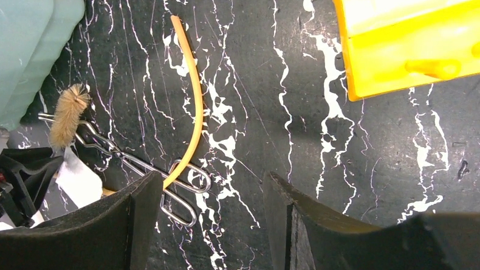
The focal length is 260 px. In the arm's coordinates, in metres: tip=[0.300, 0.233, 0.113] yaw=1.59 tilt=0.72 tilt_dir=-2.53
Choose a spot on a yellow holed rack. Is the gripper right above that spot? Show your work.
Yellow holed rack: at (411, 37)
Where the gripper would land: (263, 137)
Gap right in the image: about 0.095 m
Gap up in the image: about 0.077 m
Image right, in the arm's axes = (cos(yaw), sin(yaw)) = (cos(1.59), sin(1.59)) = (-0.019, 1.000)
Image up, in the arm's axes = (-sin(yaw), cos(yaw)) = (-1.000, -0.019)
Move = gap right * image right + gap up * image up = 0.095 * (-0.019, 1.000) + 0.077 * (-1.000, -0.019) = (-0.079, 0.094) m
Goal = tip + move = (0.300, 0.233) + (-0.079, 0.094) = (0.221, 0.327) m
Distance to move = sqrt((-0.079)^2 + 0.094^2) = 0.123 m
Lined up (within 0.02 m)? 0.123 >= 0.02, so no
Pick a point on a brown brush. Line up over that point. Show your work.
Brown brush: at (75, 98)
Where the gripper would land: (263, 137)
Gap right in the image: about -0.212 m
Gap up in the image: about 0.028 m
Image right, in the arm's axes = (cos(yaw), sin(yaw)) = (cos(1.59), sin(1.59)) = (-0.019, 1.000)
Image up, in the arm's axes = (-sin(yaw), cos(yaw)) = (-1.000, -0.019)
Move = gap right * image right + gap up * image up = -0.212 * (-0.019, 1.000) + 0.028 * (-1.000, -0.019) = (-0.024, -0.213) m
Goal = tip + move = (0.300, 0.233) + (-0.024, -0.213) = (0.276, 0.020) m
Distance to move = sqrt((-0.024)^2 + (-0.213)^2) = 0.214 m
Lined up before moving (within 0.02 m)? 0.214 >= 0.02, so no
